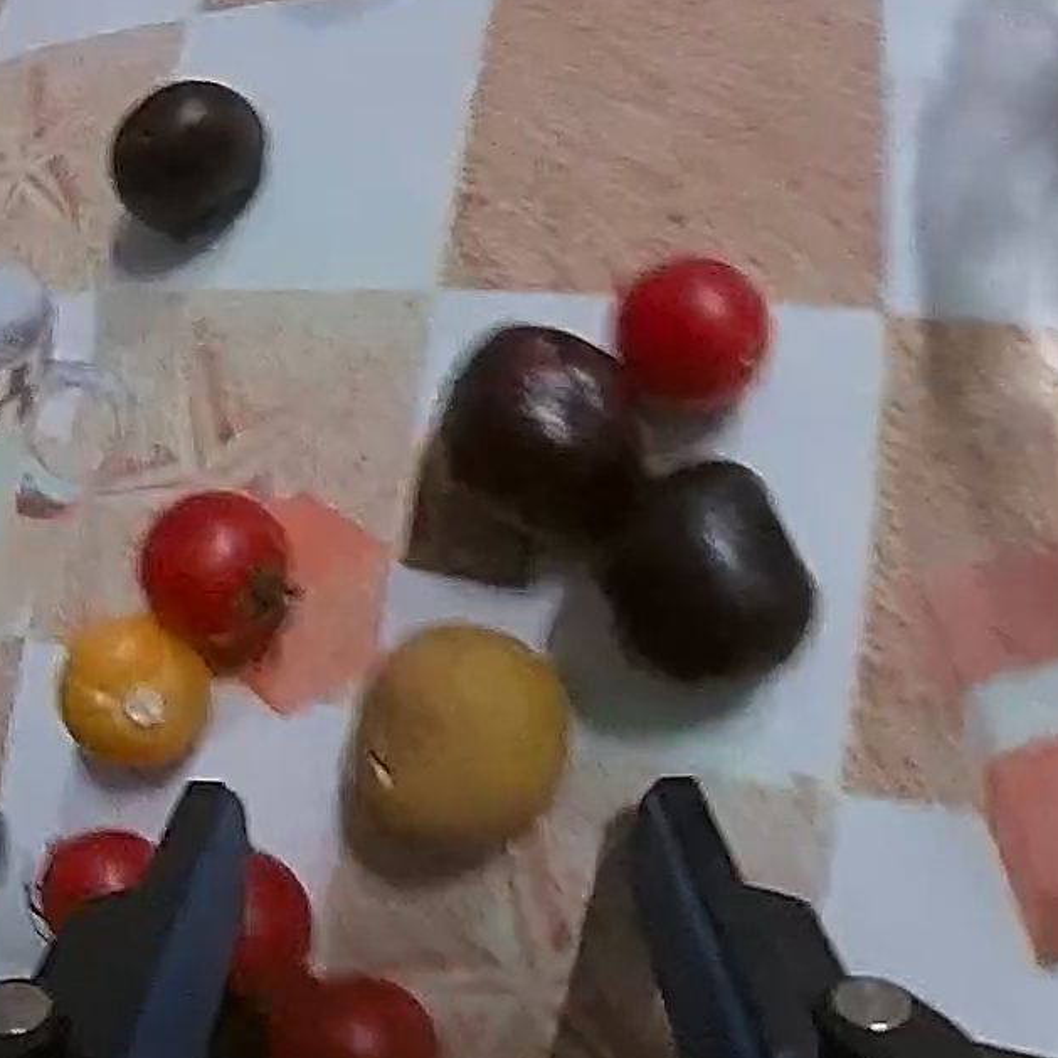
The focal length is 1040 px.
To grasp the red tomato at (690,338), what opening width is needed? [meters] Just the number. 0.019
